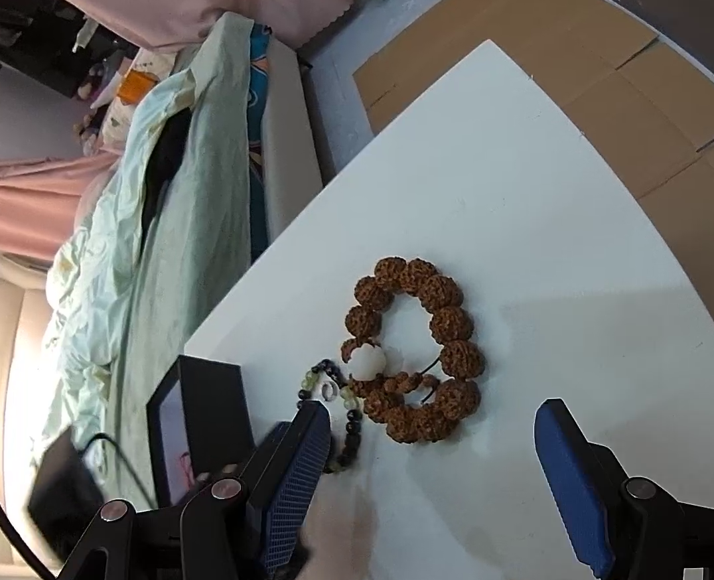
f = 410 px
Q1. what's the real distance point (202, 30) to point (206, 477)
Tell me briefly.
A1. Best guess: 1.513 m.

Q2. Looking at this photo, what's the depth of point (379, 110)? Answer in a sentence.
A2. That's 1.058 m.

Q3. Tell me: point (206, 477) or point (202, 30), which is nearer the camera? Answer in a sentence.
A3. Point (206, 477) is nearer the lens.

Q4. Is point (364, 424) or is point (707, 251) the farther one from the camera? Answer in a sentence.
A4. That would be point (707, 251).

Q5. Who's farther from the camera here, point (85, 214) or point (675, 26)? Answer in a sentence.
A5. It would be point (85, 214).

